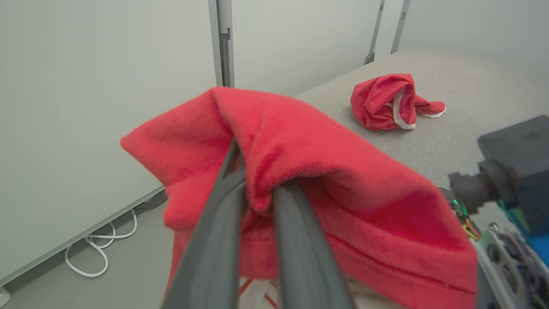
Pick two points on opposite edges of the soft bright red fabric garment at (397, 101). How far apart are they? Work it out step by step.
Real size ≈ 16.4 cm
Endpoints: (351, 104), (426, 100)
Size in the image = sqrt((426 - 351)^2 + (104 - 100)^2) = 75 px
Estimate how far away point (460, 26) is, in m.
1.118
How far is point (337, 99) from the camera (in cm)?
63.5
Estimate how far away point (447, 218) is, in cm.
9.2
